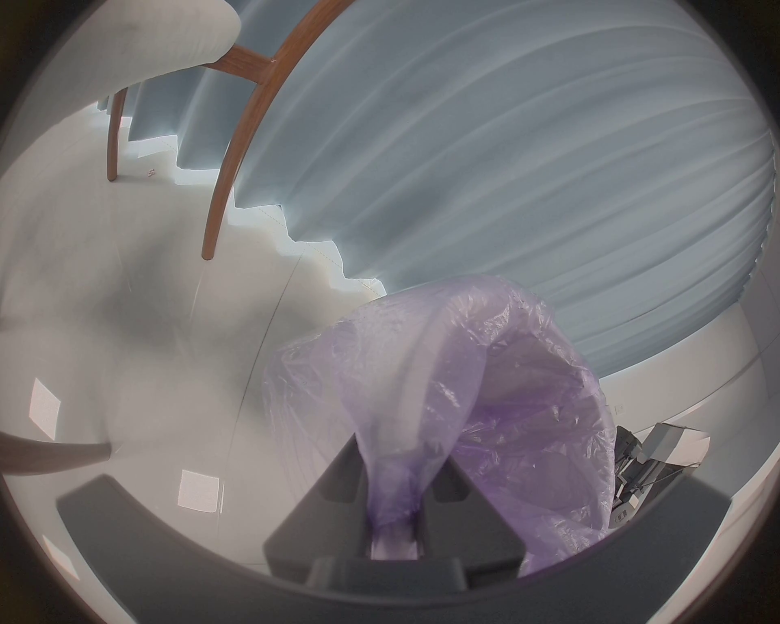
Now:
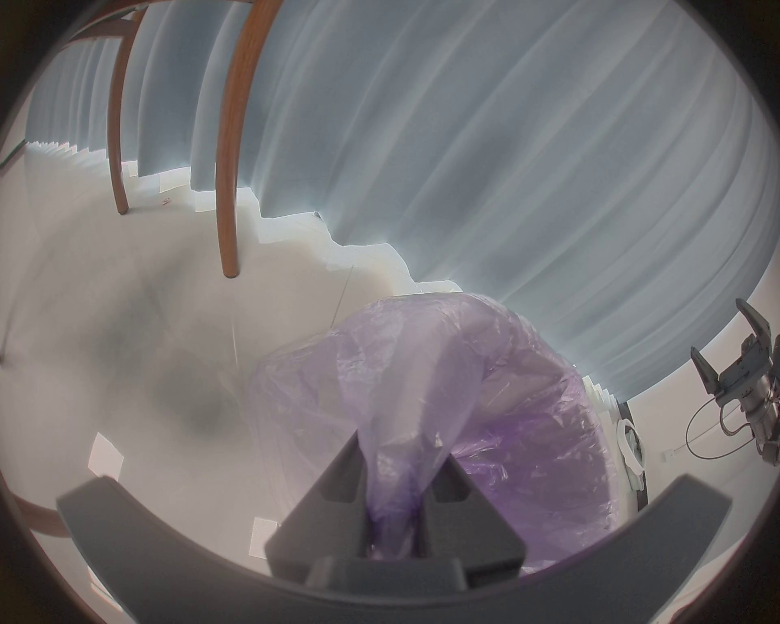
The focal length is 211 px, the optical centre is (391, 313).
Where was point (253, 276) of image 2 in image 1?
[223, 258]
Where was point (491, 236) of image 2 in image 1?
[414, 254]
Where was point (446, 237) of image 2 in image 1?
[374, 252]
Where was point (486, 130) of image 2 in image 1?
[426, 180]
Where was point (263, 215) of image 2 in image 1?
[237, 205]
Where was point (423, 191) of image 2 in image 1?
[367, 212]
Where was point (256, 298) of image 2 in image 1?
[226, 278]
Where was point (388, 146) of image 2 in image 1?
[344, 181]
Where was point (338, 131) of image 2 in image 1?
[310, 151]
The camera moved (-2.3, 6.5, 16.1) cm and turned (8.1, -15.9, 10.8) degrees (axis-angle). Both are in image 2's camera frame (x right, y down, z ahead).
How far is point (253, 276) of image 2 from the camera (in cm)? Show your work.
In image 1: (223, 258)
Lens distortion: too large to triangulate
Estimated depth ≈ 31.9 cm
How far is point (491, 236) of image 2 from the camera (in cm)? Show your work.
In image 1: (414, 254)
Lens distortion: too large to triangulate
Estimated depth ≈ 47.4 cm
